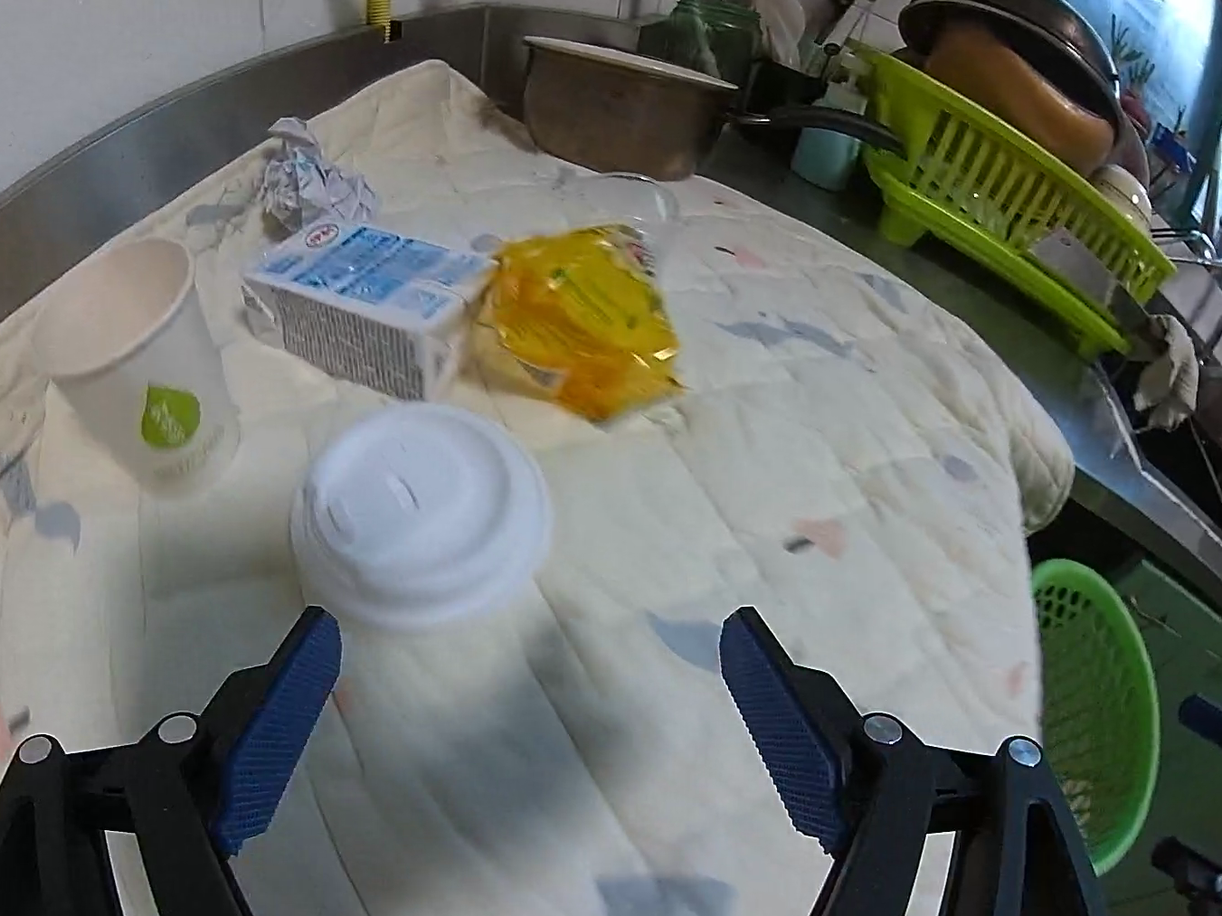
Would moving the yellow packet @ (573, 303) a bit to the right, as the camera sees it, bring it sideways closer to the white paper cup? Answer in JSON.
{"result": "no"}
Of the white paper cup and the yellow packet @ (573, 303), how many sit further left in the photo than the yellow packet @ (573, 303): one or none? Answer in JSON.
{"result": "one"}
